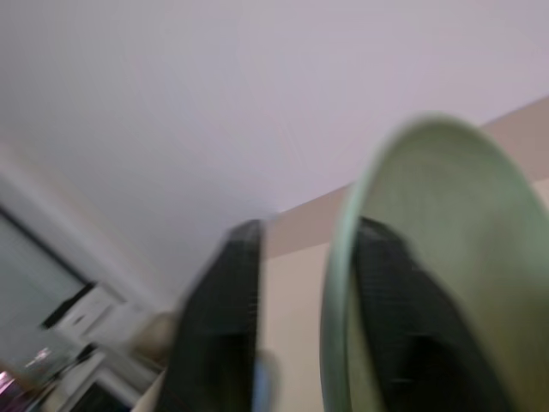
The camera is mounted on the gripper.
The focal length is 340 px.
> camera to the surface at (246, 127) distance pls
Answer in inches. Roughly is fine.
The camera is 31 in from the surface at (246, 127).
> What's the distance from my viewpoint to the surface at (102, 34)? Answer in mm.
About 806 mm from the camera.
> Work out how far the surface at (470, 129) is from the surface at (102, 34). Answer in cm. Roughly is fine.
The distance is about 91 cm.
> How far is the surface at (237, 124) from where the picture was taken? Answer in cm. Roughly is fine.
Looks like 80 cm.
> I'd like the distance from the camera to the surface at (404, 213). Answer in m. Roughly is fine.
Somewhere near 0.13 m.
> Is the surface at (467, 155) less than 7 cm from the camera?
no
